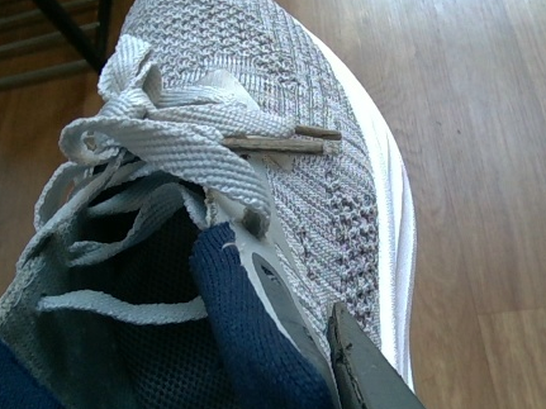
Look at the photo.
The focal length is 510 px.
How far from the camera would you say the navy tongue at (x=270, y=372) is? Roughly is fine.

7 cm

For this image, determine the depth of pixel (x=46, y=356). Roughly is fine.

11 cm

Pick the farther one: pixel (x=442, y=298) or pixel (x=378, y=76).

Pixel (x=378, y=76)

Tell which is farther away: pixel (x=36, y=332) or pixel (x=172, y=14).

Pixel (x=172, y=14)

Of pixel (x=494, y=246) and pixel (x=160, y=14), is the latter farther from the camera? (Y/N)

N

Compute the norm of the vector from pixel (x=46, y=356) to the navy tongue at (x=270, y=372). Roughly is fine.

6 cm

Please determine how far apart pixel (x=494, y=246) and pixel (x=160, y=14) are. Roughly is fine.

46 cm

